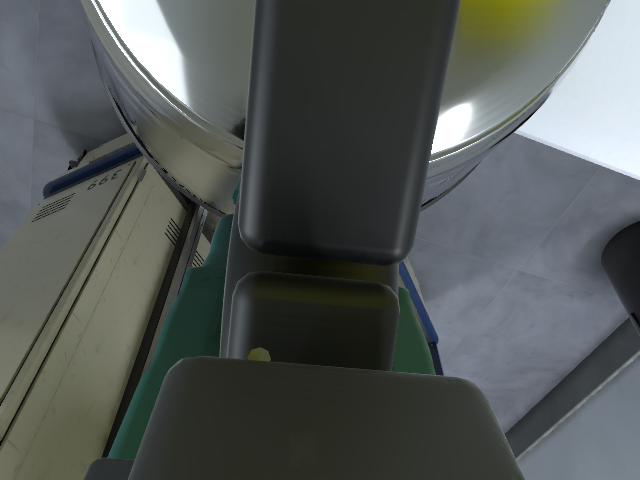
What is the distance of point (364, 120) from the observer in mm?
62

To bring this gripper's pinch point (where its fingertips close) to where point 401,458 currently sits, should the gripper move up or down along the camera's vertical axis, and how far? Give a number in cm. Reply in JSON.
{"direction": "down", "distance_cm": 1.6}

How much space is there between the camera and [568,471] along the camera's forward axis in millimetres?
1528

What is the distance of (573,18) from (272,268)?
60 mm

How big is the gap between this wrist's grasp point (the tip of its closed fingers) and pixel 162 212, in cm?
79.3

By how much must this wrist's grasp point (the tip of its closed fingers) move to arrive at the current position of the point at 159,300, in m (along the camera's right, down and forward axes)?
(-0.241, 0.092, 0.633)

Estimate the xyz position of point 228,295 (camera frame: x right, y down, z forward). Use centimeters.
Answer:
(-1.4, 0.9, 8.0)

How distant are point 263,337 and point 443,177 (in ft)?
0.176

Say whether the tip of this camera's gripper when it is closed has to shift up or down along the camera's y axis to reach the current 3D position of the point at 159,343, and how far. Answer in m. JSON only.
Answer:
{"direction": "down", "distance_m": 0.019}

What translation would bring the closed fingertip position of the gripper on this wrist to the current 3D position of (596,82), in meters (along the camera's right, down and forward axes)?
(0.151, -0.083, 0.100)

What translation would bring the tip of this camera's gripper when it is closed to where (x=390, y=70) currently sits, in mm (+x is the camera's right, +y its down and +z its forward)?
(16, -21, -109)

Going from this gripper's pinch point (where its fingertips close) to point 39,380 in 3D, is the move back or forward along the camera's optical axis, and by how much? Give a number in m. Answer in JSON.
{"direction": "forward", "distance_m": 0.391}

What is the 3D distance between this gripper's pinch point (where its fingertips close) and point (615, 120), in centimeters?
21.2

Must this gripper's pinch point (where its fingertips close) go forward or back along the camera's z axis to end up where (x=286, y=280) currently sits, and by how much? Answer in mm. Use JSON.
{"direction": "back", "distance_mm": 97}

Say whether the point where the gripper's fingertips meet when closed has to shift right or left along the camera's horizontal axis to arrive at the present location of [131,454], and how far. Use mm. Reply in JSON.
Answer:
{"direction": "left", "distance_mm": 20}

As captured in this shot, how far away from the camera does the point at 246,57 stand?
7.6cm

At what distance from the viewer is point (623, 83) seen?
269mm

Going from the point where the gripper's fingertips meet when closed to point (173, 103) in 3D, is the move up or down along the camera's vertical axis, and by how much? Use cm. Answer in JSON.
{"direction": "up", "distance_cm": 2.3}

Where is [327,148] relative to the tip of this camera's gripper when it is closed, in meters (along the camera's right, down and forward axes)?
(0.008, -0.012, -0.106)

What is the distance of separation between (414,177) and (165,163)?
0.107 metres
